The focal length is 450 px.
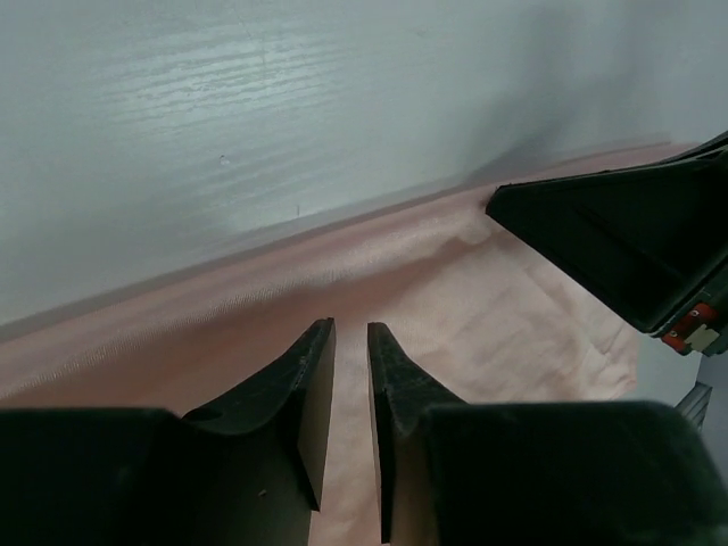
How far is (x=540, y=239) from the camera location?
18.7cm

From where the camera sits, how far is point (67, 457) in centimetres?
3.2

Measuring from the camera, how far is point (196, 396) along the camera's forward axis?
0.496ft

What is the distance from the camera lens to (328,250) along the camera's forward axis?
181 millimetres

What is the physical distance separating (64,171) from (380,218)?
0.374 ft

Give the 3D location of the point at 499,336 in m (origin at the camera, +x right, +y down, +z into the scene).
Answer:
(0.082, 0.035, 0.274)

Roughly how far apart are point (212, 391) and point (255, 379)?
0.07 meters

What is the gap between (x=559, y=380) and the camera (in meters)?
0.34

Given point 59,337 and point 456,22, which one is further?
point 456,22

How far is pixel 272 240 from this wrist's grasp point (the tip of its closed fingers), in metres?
0.04

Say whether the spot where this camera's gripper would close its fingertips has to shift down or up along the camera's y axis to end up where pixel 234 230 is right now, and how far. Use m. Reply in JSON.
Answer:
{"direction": "up", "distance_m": 0.033}

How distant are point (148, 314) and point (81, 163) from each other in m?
0.05

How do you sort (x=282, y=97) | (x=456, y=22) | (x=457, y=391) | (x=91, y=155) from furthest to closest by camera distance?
(x=457, y=391) > (x=456, y=22) > (x=282, y=97) > (x=91, y=155)

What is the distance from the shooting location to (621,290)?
176 millimetres

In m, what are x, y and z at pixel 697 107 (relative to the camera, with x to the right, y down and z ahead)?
(0.263, -0.137, 0.350)

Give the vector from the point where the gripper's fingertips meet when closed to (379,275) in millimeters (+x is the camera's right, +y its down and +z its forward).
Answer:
(11, -18, 49)

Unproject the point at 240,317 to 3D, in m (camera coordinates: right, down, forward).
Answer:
(-0.044, 0.014, 0.156)

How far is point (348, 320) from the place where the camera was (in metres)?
0.20

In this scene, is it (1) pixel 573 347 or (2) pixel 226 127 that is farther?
(1) pixel 573 347

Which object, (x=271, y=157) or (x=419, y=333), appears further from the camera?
(x=419, y=333)

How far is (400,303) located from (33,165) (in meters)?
0.15

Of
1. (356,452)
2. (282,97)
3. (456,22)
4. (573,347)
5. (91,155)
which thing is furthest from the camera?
(573,347)

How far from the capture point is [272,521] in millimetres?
67

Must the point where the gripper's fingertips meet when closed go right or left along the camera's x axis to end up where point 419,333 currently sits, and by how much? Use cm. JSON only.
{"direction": "right", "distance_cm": 3.2}

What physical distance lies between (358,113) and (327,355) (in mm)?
97

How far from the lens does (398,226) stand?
197 millimetres

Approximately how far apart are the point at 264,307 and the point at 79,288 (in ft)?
0.19
